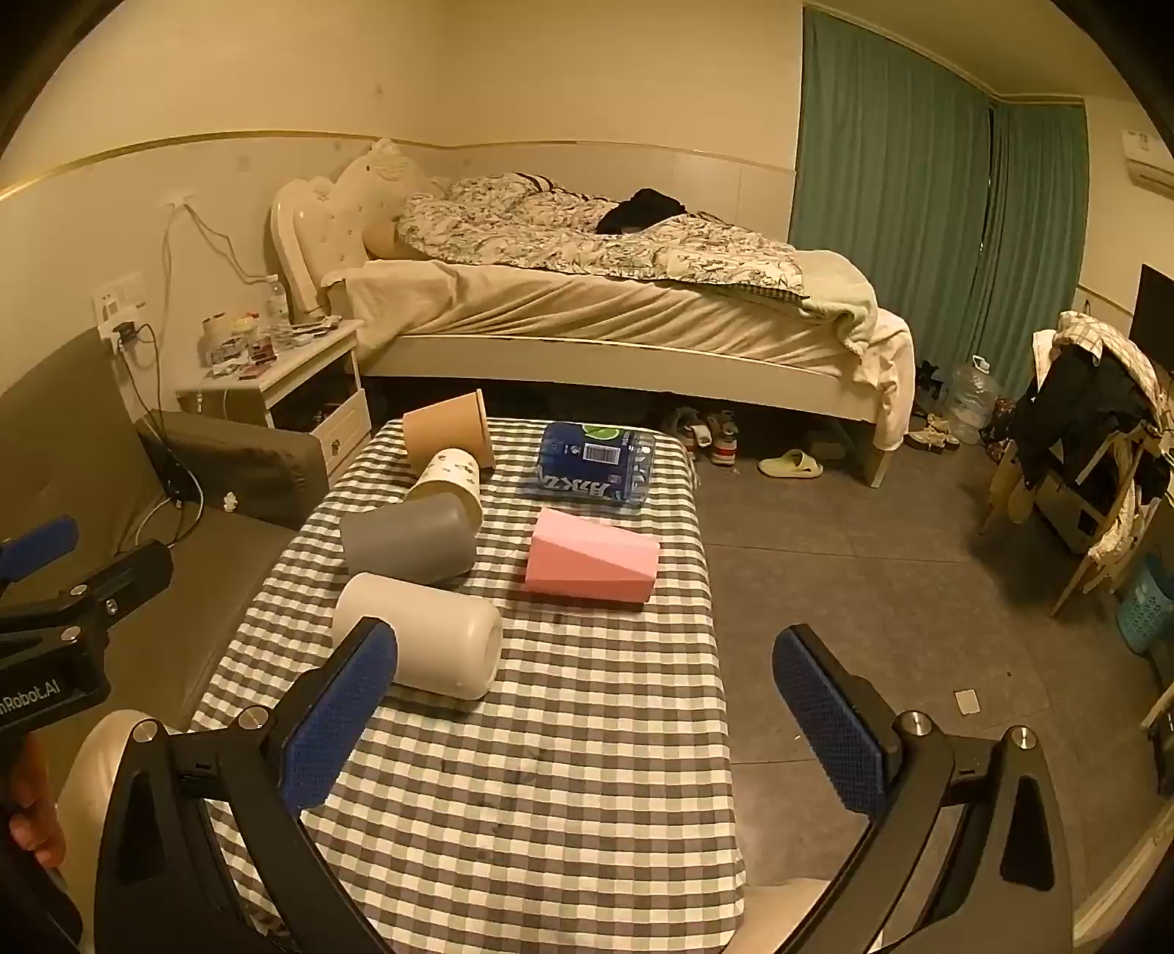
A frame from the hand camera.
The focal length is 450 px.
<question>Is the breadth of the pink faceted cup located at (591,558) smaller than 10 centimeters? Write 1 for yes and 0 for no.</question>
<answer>1</answer>
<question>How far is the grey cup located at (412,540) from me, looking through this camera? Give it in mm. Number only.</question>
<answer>326</answer>
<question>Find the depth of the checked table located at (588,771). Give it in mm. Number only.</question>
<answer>246</answer>
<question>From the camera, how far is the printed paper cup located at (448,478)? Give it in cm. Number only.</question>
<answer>36.9</answer>
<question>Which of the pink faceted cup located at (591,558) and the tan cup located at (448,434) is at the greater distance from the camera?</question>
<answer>tan cup</answer>
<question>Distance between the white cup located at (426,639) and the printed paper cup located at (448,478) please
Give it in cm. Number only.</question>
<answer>15.5</answer>
